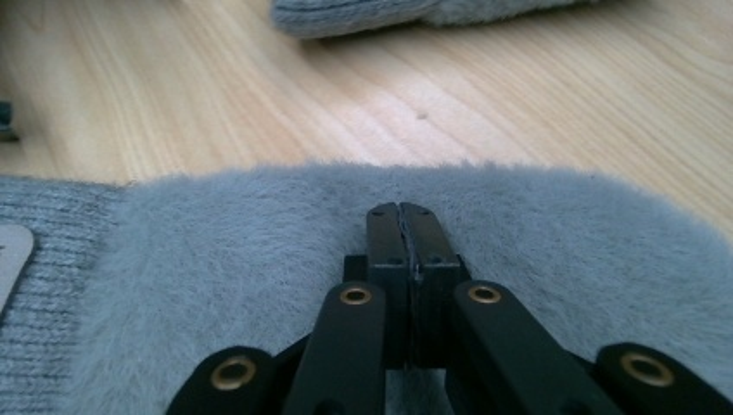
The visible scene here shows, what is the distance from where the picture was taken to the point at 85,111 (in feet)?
0.480

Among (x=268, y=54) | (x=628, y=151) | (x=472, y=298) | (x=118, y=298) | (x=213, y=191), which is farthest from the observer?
(x=268, y=54)

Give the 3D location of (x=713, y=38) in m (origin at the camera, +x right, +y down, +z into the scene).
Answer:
(0.145, -0.071, 0.157)

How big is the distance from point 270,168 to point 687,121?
156 millimetres

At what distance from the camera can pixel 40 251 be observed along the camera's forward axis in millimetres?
98

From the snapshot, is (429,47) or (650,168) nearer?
(650,168)

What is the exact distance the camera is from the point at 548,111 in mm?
143

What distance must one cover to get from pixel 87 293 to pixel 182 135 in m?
0.067

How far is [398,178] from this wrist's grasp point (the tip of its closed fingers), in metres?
0.016

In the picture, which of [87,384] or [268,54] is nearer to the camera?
[87,384]

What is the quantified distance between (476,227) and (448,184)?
17 millimetres

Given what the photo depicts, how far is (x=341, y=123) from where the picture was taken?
14.1 centimetres

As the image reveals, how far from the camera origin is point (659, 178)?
0.131 metres

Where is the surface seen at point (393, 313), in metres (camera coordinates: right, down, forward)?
(0.006, 0.022, 0.076)

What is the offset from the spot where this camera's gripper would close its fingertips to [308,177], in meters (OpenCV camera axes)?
(-0.027, -0.016, 0.004)

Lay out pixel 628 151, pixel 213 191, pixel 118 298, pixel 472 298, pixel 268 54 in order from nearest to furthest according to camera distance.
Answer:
pixel 472 298 → pixel 118 298 → pixel 213 191 → pixel 628 151 → pixel 268 54

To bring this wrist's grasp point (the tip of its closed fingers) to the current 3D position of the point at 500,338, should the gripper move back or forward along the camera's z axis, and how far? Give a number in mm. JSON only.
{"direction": "back", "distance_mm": 55}

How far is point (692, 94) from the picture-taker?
0.146 meters

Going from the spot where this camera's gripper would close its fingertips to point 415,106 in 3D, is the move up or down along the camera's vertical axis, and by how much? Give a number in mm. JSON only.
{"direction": "up", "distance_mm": 45}

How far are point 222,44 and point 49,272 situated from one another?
0.359 ft

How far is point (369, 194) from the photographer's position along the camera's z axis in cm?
11.2

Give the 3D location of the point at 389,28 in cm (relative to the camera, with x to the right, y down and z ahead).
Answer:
(1.0, -7.7, 16.1)

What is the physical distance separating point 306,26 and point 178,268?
9.2 cm

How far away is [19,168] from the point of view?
0.136 meters

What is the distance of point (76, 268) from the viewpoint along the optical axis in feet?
0.318

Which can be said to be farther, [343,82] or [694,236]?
[343,82]

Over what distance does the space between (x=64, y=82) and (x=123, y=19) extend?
0.039 meters
